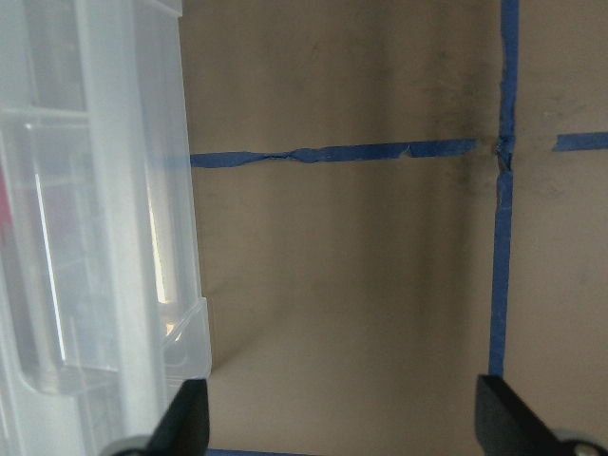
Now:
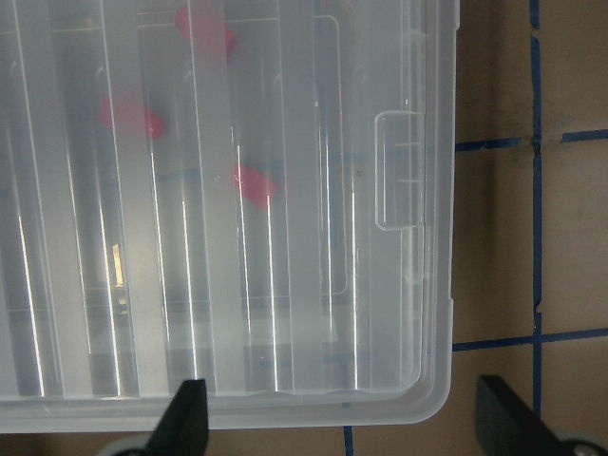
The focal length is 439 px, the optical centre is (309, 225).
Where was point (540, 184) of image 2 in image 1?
[507, 226]
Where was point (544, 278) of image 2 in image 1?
[508, 383]
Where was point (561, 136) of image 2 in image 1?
[555, 139]
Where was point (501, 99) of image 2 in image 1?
[438, 67]
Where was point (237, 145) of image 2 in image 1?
out of view
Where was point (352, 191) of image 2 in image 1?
out of view
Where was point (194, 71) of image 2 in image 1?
out of view
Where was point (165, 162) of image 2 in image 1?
out of view
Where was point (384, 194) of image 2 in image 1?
out of view
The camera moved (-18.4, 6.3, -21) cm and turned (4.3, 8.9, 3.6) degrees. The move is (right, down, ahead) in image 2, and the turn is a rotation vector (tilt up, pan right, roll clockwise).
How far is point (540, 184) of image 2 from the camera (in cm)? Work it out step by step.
Match in image 1: (507, 226)
Lens distortion: small
Without the rotation = (507, 226) rotated by (-4.3, -8.9, -3.6) degrees = (431, 248)
Disparity in x = 431 - 540 = -109 px
Pixels from centre = 431 - 309 = 122 px
Depth = (focal length × move right - pixels from centre × move ahead) / disparity = (439 × (-18.4) - 122 × (-21)) / (-109) = (-8077.6 - (-2562)) / (-109) = -5515.6 / (-109) = 50.6 cm
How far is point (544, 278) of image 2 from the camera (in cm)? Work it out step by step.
Match in image 1: (508, 383)
Lens distortion: small
Without the rotation = (508, 383) rotated by (-4.3, -8.9, -3.6) degrees = (445, 400)
Disparity in y = 400 - 278 = 122 px
Pixels from centre = 400 - 225 = 175 px
Depth = (focal length × move down - pixels from centre × move ahead) / disparity = (439 × 6.3 - 175 × (-21)) / 122 = (2765.7 - (-3675)) / 122 = 6440.7 / 122 = 52.8 cm
